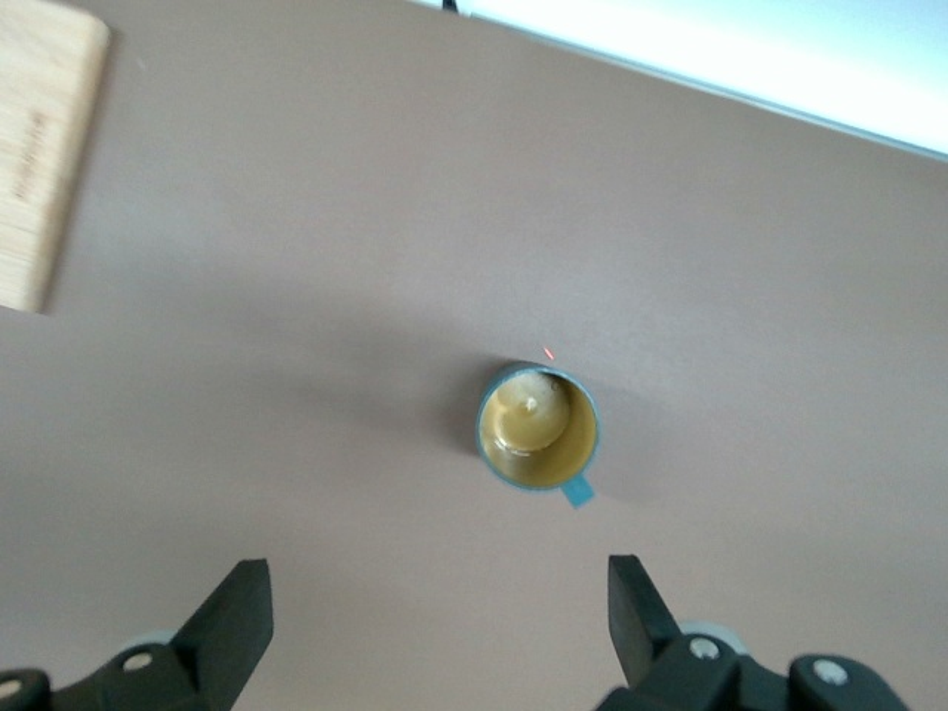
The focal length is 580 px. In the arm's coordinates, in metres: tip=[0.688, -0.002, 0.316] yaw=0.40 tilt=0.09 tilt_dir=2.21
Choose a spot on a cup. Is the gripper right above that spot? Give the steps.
Cup: at (538, 415)
Where the gripper would land: (468, 420)
Error right in the image ≈ 0.056 m
Error up in the image ≈ 0.004 m
Image right, in the arm's axes = (cos(yaw), sin(yaw)) = (cos(0.40), sin(0.40)) = (0.921, 0.389)
Image up, in the arm's axes = (-sin(yaw), cos(yaw)) = (-0.389, 0.921)
Move = error right × image right + error up × image up = 0.056 × (0.921, 0.389) + 0.004 × (-0.389, 0.921) = (0.050, 0.025) m
Target = tip + move = (0.688, -0.002) + (0.050, 0.025) = (0.738, 0.023) m
Distance to move = √(0.050² + 0.025²) = 0.056 m
Lined up (within 0.02 m)? 0.056 ≥ 0.02, so no
